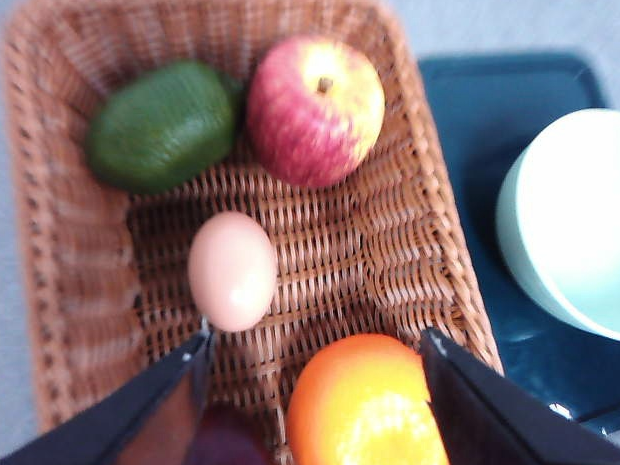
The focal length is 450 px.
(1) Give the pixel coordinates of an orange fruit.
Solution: x=364, y=406
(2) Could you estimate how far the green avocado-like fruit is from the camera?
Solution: It's roughly 20.9 cm from the lens.
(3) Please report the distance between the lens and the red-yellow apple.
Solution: It's roughly 20.9 cm from the lens.
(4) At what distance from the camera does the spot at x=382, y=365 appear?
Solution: Around 20.5 cm.
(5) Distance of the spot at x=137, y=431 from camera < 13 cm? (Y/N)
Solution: Y
